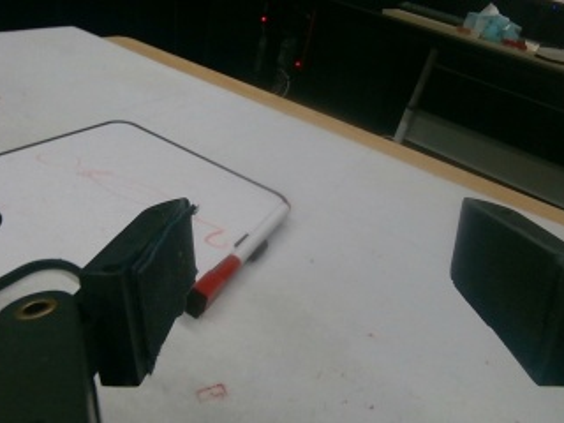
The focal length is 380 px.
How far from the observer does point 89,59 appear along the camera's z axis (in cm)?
51.3

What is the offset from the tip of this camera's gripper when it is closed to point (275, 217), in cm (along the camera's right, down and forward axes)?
(-1.7, -0.4, 18.7)

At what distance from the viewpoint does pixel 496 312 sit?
0.274 feet

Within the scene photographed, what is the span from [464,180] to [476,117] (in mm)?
1267

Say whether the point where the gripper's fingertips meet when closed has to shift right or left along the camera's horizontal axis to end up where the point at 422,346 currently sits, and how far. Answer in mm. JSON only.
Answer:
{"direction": "right", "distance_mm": 74}

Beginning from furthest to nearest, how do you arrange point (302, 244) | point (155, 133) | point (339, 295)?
point (155, 133)
point (302, 244)
point (339, 295)

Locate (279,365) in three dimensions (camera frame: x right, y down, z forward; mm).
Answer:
(-1, 82, 202)

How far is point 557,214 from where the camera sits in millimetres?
451

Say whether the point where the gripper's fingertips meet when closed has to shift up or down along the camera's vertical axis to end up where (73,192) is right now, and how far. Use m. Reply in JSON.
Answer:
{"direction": "up", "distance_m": 0.022}

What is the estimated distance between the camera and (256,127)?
44.3 centimetres

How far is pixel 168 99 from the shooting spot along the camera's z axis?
0.458 meters

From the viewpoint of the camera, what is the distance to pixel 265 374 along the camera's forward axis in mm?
197

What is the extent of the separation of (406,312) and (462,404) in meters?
0.063

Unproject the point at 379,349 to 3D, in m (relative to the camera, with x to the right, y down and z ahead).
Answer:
(0.058, 0.081, 0.222)

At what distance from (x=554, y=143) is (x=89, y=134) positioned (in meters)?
1.647

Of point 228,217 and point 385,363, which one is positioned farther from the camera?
point 228,217

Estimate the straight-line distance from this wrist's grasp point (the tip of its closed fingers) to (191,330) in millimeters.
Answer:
129

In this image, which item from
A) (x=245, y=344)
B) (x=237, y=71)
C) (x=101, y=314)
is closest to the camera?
(x=101, y=314)

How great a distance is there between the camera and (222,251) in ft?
0.852

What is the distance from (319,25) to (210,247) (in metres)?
1.870

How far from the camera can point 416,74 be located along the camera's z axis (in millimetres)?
1613

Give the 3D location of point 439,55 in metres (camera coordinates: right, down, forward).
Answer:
(0.642, -0.634, 1.531)

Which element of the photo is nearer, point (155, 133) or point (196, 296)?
point (196, 296)

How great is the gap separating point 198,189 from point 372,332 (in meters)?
0.174

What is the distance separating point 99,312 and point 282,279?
19.1cm

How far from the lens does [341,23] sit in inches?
70.26

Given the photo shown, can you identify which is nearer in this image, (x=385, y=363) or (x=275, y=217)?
(x=385, y=363)
